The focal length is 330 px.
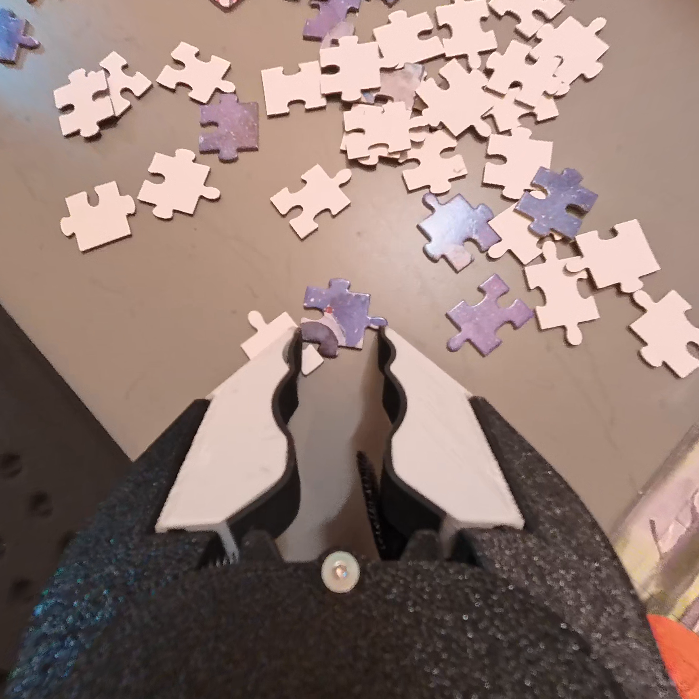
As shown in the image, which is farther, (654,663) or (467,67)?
(467,67)

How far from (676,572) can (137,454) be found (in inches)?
9.42

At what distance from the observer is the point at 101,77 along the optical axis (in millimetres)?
178

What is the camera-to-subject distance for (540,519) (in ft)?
0.203

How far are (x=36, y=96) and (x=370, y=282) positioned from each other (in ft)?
0.692

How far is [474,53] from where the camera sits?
0.594 feet

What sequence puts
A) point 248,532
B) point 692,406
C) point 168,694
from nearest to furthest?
point 168,694 → point 248,532 → point 692,406

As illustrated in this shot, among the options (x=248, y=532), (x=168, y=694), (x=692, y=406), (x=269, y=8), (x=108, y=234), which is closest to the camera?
(x=168, y=694)

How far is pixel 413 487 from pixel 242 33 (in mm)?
247

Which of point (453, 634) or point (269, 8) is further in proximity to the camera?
point (269, 8)

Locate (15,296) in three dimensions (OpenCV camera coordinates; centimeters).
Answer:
(-16.8, -2.6, 16.2)

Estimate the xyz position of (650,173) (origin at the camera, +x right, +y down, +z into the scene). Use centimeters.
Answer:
(14.8, -8.6, 16.8)

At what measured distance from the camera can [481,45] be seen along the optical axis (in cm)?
18.2

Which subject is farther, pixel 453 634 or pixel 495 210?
pixel 495 210

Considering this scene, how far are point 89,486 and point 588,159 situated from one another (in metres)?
0.276

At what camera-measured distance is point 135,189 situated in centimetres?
17.2

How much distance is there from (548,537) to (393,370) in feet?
0.191

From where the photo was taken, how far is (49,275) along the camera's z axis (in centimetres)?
16.4

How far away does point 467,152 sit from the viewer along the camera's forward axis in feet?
0.567

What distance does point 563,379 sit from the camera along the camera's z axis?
0.493ft

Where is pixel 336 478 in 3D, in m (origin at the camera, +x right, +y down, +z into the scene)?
(-0.006, 0.059, 0.144)

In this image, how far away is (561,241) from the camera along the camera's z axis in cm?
16.3

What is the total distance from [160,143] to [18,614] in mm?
220
